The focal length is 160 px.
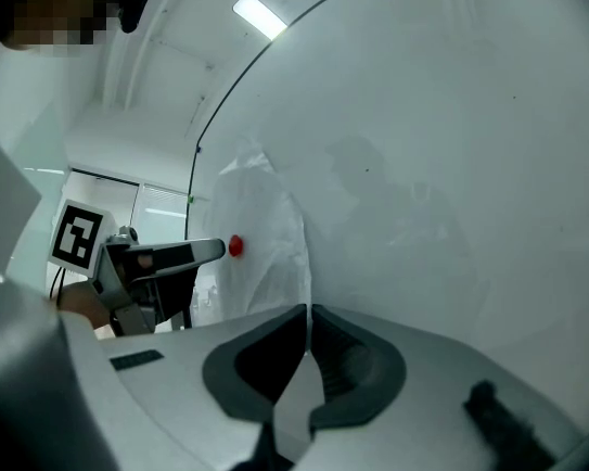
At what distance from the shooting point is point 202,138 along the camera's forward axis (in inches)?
21.44

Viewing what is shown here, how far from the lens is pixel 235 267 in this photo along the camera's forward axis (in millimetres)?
218

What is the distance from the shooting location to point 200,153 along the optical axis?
0.51 m

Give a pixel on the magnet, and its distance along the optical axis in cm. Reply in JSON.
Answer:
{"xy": [238, 246], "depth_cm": 20.9}

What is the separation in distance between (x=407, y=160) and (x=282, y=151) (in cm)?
13.2

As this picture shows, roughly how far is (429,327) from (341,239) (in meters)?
0.08

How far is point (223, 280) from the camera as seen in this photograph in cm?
24.5

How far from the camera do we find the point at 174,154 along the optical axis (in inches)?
74.69

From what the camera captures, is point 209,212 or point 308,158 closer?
point 308,158

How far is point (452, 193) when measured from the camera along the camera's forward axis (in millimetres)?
67

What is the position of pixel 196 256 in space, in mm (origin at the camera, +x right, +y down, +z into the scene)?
(-105, 23, 164)

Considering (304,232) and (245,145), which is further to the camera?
(245,145)

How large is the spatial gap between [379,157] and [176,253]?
202mm

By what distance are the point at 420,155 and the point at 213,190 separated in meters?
0.35

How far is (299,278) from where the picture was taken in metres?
0.14

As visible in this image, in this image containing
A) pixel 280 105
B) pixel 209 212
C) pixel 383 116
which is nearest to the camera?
pixel 383 116

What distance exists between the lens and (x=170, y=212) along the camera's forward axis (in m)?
1.74

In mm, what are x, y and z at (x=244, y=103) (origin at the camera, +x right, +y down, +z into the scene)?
(-115, -285, 291)
